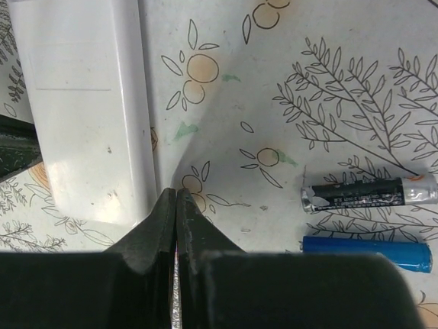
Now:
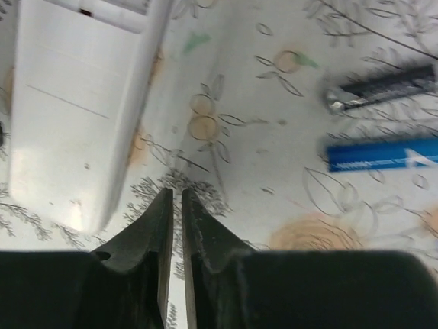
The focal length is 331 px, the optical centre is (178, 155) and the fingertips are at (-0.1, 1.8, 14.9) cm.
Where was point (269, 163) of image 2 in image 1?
[252, 241]
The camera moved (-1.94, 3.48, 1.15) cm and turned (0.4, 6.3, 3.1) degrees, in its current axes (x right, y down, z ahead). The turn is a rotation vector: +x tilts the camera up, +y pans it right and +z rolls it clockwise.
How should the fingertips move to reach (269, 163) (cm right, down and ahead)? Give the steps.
Match in image 1: (252, 241)
Lens distortion: small
Without the rotation = (252, 241) rotated by (-0.4, -6.3, -3.1) degrees = (219, 239)
Disparity in y = 239 - 163 = 76 px
Pixels from centre = 239 - 155 = 84 px
Depth = (focal length * move down - pixels from centre * move ahead) / disparity = (331 * 3.48 - 84 * 1.15) / 76 = (1151.88 - 96.6) / 76 = 1055.28 / 76 = 13.9 cm
Right of the camera = (x - centre x) * depth / focal length = (269 - 178) * 13.9 / 331 = 3.8 cm
Down from the camera = (y - centre y) * depth / focal length = (163 - 155) * 13.9 / 331 = 0.3 cm
From the fingertips = (right, down, depth) - fingertips = (3.8, 0.3, 13.9) - (-0.1, 1.8, 14.9) = (3.9, -1.5, -1.0) cm
Between the fingers? maybe
